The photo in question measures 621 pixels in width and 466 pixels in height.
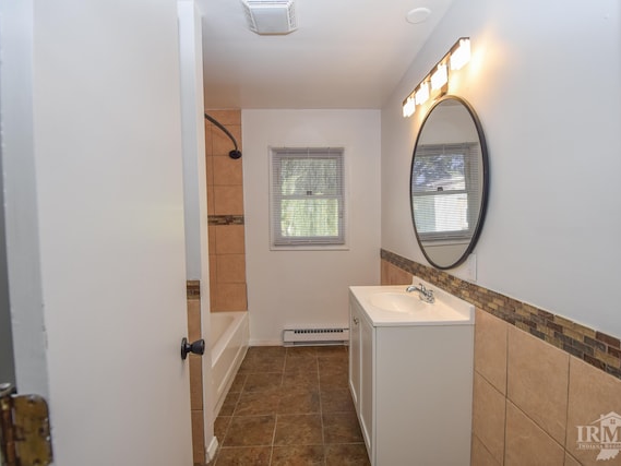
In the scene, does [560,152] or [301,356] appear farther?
[301,356]

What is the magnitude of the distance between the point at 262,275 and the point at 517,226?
90.3 inches

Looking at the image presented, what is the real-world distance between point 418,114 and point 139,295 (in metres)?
1.86

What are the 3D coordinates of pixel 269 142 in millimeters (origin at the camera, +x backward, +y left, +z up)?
(-2761, 422, 926)

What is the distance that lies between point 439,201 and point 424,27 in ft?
3.27

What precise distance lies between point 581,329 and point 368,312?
2.53ft

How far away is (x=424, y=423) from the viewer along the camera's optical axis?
1261 millimetres

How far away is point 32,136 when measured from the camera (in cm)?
36

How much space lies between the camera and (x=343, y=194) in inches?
111

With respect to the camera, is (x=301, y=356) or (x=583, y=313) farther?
(x=301, y=356)

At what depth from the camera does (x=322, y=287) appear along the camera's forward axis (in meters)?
2.84

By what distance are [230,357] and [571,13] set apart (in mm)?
2613

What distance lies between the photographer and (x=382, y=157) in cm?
272

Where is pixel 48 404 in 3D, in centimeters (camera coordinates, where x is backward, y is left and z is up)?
(-37, 36, -23)

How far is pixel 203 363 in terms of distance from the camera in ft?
4.75

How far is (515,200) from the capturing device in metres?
0.98

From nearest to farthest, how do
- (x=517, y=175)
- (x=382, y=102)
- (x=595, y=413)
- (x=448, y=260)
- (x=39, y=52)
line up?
(x=39, y=52)
(x=595, y=413)
(x=517, y=175)
(x=448, y=260)
(x=382, y=102)

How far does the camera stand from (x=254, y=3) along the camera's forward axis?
1336 millimetres

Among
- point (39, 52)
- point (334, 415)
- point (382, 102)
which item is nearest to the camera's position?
point (39, 52)

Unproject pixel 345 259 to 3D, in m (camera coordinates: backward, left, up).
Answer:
(-2.83, -0.37, -0.27)

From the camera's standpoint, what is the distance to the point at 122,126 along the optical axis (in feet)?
1.82

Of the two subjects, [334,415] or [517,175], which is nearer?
[517,175]

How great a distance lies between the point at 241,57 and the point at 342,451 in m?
2.56
